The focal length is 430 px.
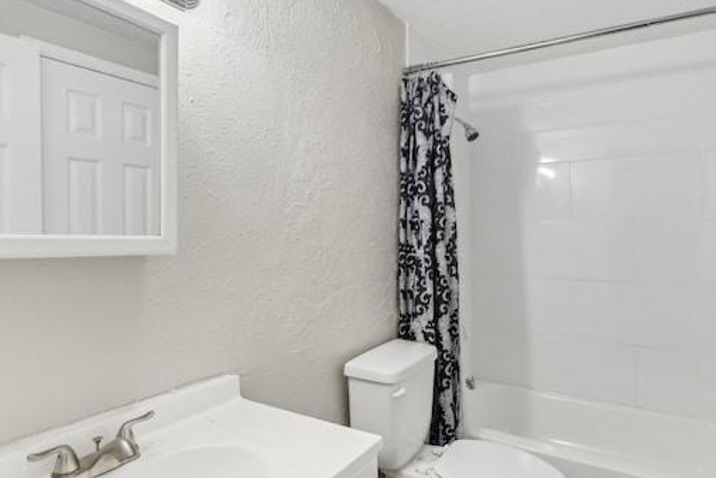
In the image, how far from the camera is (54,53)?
2.71 ft

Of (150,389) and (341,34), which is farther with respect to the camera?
(341,34)

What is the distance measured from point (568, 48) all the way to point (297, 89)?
5.22 feet

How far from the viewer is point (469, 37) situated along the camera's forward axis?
211 cm

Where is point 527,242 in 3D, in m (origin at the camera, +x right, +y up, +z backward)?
(0.96, -0.02, -2.41)

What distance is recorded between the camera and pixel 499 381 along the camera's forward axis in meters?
2.50

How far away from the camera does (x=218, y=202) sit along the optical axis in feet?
3.85

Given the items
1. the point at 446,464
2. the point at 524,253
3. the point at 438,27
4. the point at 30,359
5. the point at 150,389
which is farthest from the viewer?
the point at 524,253

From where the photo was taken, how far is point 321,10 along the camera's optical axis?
1502mm

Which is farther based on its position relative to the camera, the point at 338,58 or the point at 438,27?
the point at 438,27

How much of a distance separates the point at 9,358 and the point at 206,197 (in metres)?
0.52

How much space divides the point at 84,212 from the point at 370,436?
759 millimetres

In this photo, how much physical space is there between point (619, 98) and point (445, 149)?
1.04 meters

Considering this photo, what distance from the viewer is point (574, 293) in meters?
2.28

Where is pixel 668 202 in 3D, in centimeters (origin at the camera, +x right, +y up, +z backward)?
(152, 18, -204)

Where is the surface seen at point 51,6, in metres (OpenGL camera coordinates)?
(-0.56, 0.43, -0.81)

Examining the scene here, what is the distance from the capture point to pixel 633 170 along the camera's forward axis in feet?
6.94

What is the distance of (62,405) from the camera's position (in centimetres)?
89

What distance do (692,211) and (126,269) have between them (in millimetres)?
2347

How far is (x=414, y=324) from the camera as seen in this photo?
189 centimetres

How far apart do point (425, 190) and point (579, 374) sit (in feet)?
4.39

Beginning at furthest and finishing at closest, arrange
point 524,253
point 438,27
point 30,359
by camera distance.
point 524,253 → point 438,27 → point 30,359

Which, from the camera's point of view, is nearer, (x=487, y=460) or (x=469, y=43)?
(x=487, y=460)
